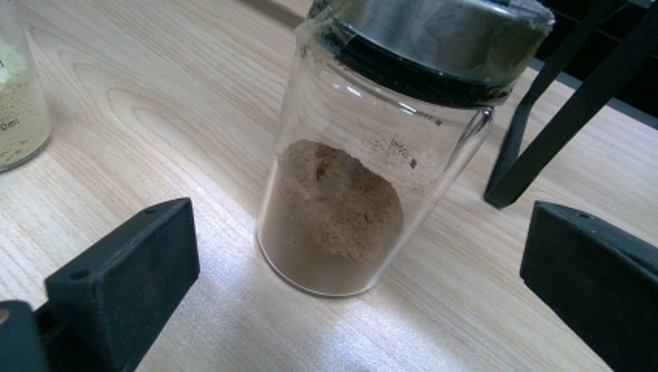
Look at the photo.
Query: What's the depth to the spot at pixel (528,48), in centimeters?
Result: ~6.8 cm
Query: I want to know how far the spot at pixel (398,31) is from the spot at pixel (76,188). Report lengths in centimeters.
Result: ~13.6 cm
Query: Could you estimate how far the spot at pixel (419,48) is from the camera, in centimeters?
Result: ~6.4 cm
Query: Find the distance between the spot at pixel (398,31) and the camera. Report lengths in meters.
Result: ~0.064 m
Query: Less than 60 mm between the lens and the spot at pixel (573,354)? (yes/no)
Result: no
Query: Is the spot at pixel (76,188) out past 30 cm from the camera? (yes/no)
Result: no
